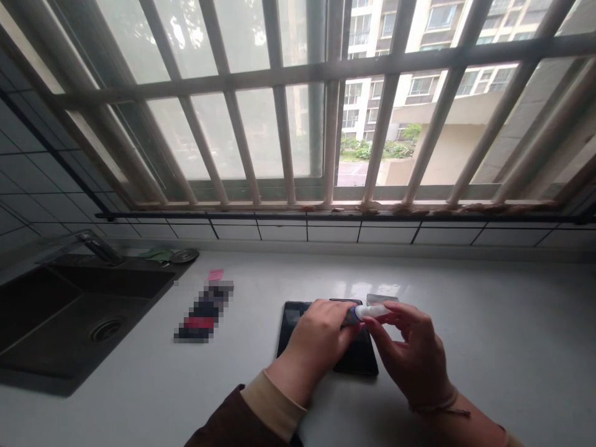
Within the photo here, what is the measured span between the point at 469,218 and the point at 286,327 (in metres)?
0.563

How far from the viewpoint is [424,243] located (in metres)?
0.594

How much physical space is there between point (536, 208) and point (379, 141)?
1.435ft

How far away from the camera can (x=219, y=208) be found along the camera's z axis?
0.590m

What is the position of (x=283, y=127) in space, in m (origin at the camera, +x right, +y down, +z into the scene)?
(-0.031, -0.273, 0.424)

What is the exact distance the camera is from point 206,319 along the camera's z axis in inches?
16.22

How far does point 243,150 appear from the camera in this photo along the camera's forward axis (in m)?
0.467

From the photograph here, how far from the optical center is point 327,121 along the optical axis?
41.5 centimetres

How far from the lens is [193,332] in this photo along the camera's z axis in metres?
0.400

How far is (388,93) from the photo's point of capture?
37.7 centimetres

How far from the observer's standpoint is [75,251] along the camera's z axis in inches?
22.26

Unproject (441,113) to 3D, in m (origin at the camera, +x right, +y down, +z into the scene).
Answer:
(0.266, -0.272, 0.383)

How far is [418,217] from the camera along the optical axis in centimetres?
53.3

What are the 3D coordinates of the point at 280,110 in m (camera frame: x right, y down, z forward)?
(-0.036, -0.308, 0.408)
